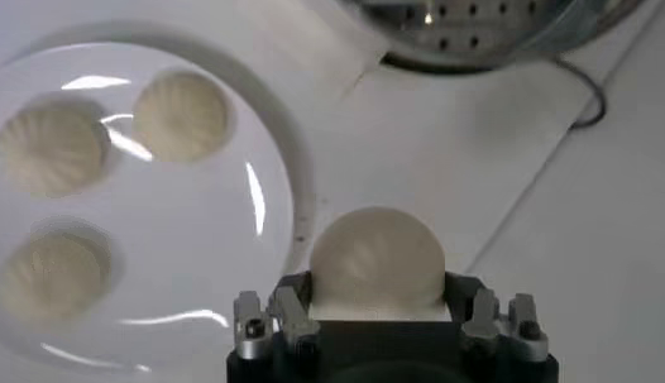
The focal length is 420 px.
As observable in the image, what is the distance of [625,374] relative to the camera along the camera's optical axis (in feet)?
2.025

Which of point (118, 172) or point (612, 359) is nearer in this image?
point (118, 172)

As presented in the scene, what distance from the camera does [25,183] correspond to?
428mm

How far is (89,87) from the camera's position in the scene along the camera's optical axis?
1.361ft

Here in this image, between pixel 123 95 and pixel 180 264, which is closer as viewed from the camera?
pixel 123 95

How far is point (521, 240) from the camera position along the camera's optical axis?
0.534 m

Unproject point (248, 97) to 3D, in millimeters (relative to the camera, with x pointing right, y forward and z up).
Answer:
(-88, 444, 99)

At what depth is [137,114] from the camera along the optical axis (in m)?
0.428

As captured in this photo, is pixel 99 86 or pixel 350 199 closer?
pixel 99 86

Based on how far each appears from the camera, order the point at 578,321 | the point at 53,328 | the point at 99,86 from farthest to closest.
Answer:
1. the point at 578,321
2. the point at 53,328
3. the point at 99,86

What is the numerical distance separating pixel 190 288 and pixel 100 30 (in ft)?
0.923

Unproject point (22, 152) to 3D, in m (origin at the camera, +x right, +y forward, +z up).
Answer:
(-0.301, 0.420, 0.038)

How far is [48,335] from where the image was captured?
0.467m

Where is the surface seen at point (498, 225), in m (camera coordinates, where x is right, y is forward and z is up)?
(0.216, 0.523, -0.044)

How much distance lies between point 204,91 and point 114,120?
0.094 meters

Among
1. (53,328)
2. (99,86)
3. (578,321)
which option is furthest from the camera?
(578,321)

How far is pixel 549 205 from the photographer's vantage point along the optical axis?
0.529 m

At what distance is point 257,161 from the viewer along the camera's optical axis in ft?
1.470

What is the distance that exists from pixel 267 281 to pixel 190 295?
8.7 centimetres

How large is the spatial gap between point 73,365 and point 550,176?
0.611m

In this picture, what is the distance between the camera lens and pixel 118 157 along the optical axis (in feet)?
1.433

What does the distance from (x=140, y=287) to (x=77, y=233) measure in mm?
86

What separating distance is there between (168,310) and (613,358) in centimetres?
63.8
